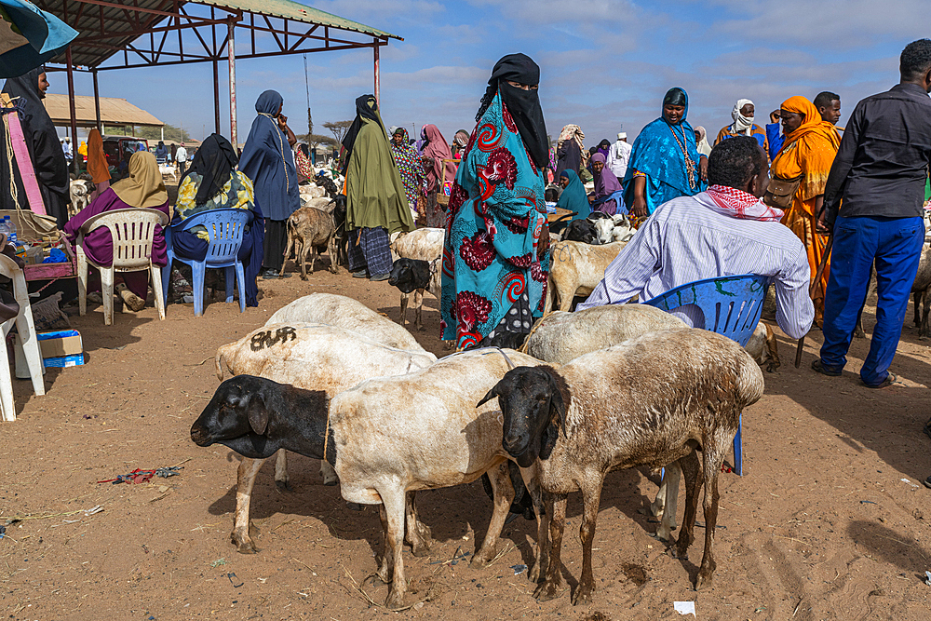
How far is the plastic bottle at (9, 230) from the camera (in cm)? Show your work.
Edge pixels: (0, 218), (16, 241)
Real size ~ 25.7 cm
Size in pixels = sqrt((16 - 0)**2 + (241 - 218)**2) = 28 px
Focal length ~ 650 px
Depth = focal length * real size / size in pixels = 650 * 25.7 / 28 = 596.6 cm
